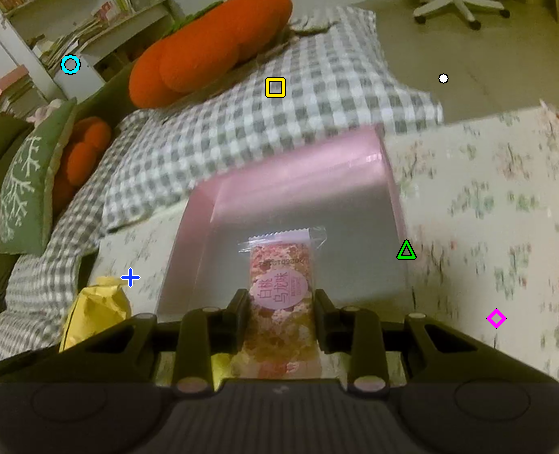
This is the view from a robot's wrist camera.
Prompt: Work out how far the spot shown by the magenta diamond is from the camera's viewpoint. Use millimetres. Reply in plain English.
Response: Approximately 184 mm.

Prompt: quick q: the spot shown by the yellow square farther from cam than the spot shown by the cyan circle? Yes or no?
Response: No.

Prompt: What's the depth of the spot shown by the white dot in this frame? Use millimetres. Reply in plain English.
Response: Roughly 922 mm.

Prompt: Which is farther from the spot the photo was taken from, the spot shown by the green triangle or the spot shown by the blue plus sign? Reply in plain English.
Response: The spot shown by the blue plus sign is more distant.

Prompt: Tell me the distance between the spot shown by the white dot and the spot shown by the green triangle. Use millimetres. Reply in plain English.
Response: Best guess: 1022 mm.

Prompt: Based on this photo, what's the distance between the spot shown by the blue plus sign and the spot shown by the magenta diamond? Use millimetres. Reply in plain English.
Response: Estimated: 475 mm.

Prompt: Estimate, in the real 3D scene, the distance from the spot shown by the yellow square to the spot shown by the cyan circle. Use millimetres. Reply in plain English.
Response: roughly 1266 mm

